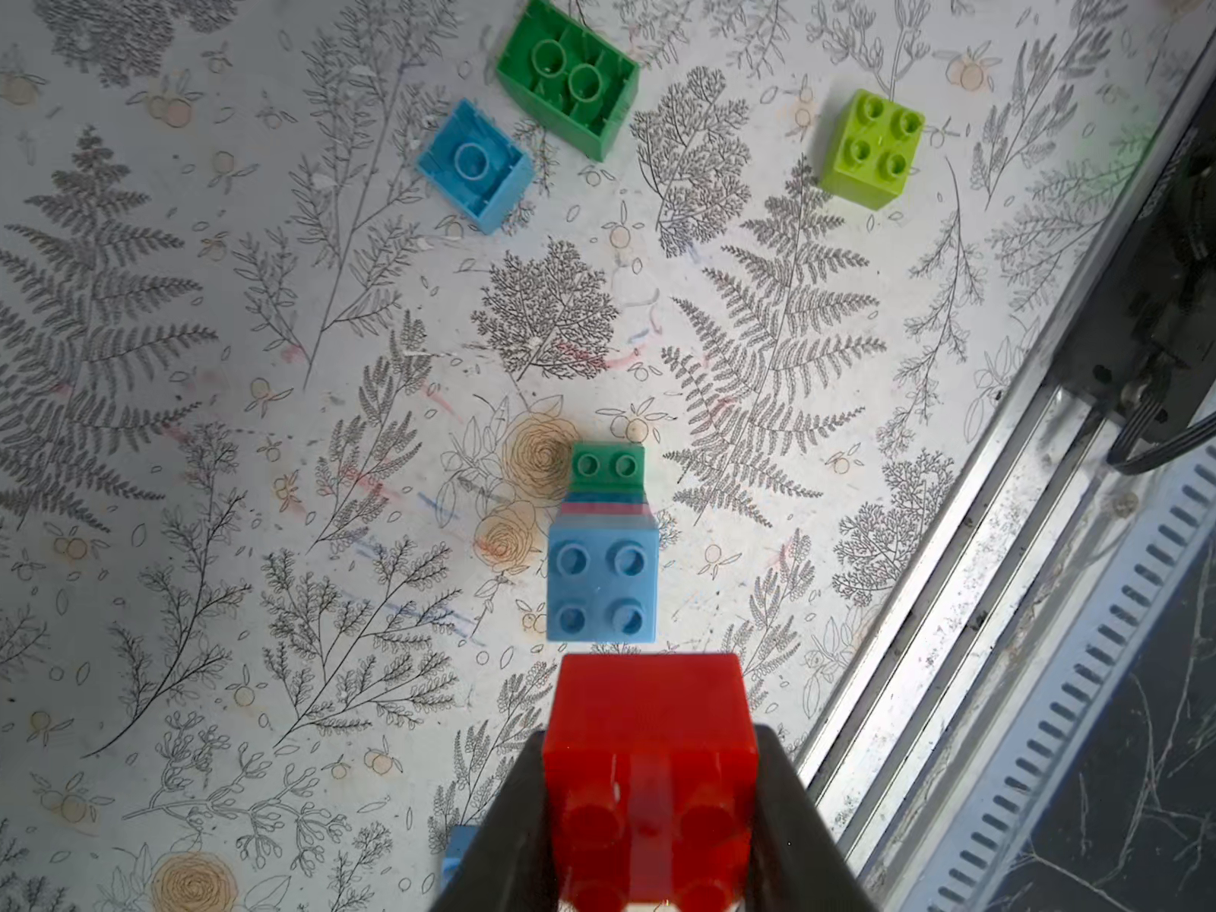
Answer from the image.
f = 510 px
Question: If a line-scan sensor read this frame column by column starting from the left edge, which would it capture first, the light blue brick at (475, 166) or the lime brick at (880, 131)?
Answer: The light blue brick.

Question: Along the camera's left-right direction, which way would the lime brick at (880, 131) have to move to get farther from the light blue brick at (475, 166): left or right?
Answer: Right.

